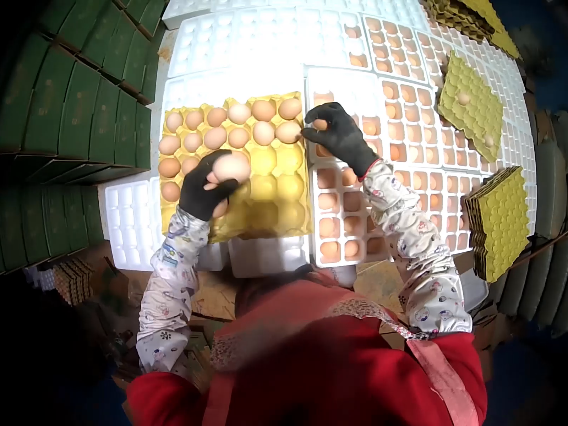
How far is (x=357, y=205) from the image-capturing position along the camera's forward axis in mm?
510

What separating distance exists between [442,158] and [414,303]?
0.44 metres

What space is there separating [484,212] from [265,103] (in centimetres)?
62.1

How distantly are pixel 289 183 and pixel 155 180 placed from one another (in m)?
0.35

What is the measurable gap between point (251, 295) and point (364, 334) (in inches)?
11.73

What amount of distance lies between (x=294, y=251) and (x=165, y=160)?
15.09 inches

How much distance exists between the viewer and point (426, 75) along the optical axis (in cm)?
45.1

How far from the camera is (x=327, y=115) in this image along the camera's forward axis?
12.10 inches

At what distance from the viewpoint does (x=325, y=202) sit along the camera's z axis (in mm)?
515

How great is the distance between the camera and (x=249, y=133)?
398mm

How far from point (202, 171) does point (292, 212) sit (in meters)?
0.19

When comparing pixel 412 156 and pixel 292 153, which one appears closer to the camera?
pixel 292 153

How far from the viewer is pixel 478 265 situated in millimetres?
476

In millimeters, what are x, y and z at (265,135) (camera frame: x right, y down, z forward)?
(-35, -142, 386)

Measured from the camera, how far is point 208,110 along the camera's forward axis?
395mm

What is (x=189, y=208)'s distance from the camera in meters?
0.29

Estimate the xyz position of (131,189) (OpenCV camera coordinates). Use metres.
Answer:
(-0.418, -0.060, 0.489)

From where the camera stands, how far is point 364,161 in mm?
289

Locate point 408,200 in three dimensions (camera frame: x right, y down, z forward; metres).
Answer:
(0.181, -0.018, 0.281)
